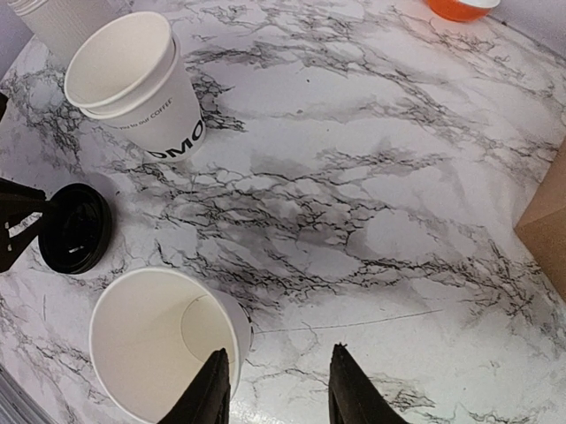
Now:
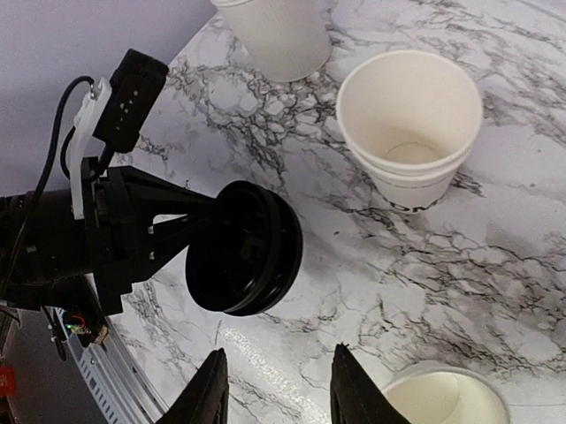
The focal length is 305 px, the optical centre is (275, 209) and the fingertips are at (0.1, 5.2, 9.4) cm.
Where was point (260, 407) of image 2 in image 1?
[89, 371]
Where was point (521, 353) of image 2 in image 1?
[312, 272]
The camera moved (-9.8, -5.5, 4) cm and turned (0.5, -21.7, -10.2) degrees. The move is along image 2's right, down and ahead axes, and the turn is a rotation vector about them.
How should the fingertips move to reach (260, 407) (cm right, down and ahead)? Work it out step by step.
Match in image 1: (89, 371)
Lens distortion: too large to triangulate
Depth ≈ 25.3 cm
Right of the camera ≈ -1.5 cm
Down from the camera ≈ 19.2 cm
From the fingertips = (right, down, depth) − fingertips = (-1.5, 19.2, 25.3) − (0.1, 5.2, 9.4) = (-1.6, 14.0, 15.9) cm
Would the fingertips close on that exact spot? no
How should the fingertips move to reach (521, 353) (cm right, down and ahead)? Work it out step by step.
Match in image 1: (312, 272)
Lens distortion: too large to triangulate
Depth ≈ 17.7 cm
Right of the camera ≈ 20.6 cm
Down from the camera ≈ 12.1 cm
From the fingertips = (right, down, depth) − fingertips = (20.6, 12.1, 17.7) − (0.1, 5.2, 9.4) = (20.5, 6.9, 8.3) cm
Would the fingertips close on that exact spot? no
